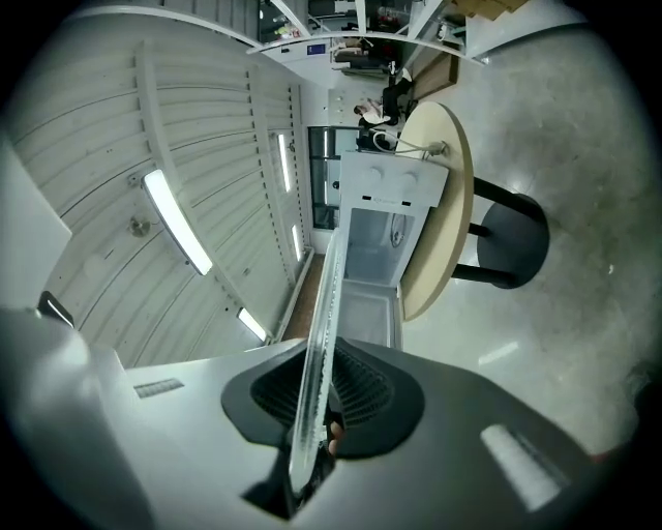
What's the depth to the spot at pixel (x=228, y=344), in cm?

Roughly 260.7cm.

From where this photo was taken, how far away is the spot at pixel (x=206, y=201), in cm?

About 179.9cm.

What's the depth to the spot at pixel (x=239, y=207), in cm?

Somewhere near 253.5cm.

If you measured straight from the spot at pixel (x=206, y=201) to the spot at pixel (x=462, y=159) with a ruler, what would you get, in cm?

I'd say 266.7cm.

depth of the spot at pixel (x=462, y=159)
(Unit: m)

The spot at pixel (x=462, y=159) sits about 0.227m away.

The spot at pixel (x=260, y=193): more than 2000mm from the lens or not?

Yes

